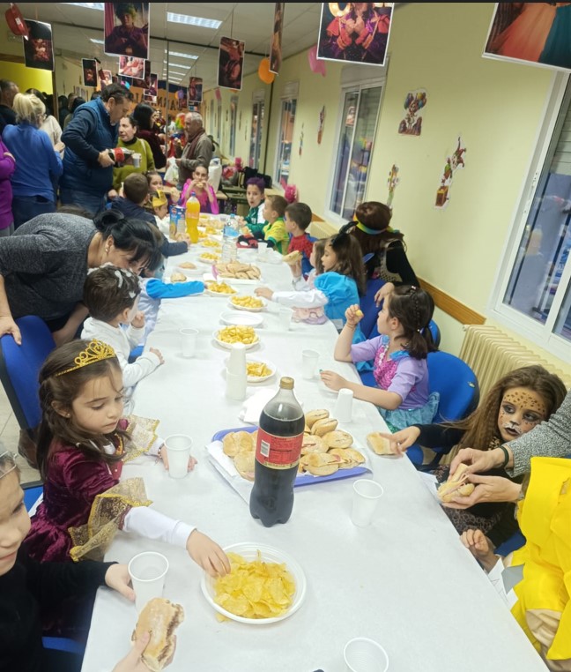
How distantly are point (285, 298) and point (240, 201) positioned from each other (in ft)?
19.9

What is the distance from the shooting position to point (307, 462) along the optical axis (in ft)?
4.54

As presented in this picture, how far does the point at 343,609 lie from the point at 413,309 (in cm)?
138

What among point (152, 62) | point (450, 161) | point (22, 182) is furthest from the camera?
point (152, 62)

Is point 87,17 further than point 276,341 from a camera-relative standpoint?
Yes

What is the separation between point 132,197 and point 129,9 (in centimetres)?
171

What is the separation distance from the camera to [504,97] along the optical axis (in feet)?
10.4

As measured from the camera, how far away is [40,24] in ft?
21.0

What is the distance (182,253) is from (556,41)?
110 inches

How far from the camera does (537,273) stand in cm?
306

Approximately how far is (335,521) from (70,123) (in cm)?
417

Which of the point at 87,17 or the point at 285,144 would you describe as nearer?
the point at 87,17

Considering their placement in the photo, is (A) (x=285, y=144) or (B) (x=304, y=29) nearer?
(B) (x=304, y=29)

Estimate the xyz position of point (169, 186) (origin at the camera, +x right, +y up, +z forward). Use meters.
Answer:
(-1.56, 2.01, 6.18)

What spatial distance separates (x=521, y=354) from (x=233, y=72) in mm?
4481

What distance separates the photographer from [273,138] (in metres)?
9.62

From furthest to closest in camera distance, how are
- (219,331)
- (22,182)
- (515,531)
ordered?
1. (22,182)
2. (219,331)
3. (515,531)

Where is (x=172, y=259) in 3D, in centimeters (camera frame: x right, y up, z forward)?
(-89, 60, 361)

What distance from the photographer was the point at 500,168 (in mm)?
3180

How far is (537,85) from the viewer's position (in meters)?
2.86

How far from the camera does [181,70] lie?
13484mm

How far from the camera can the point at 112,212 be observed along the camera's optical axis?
231 cm

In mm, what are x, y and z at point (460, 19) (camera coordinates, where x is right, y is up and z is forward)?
(1384, 2500, 3625)
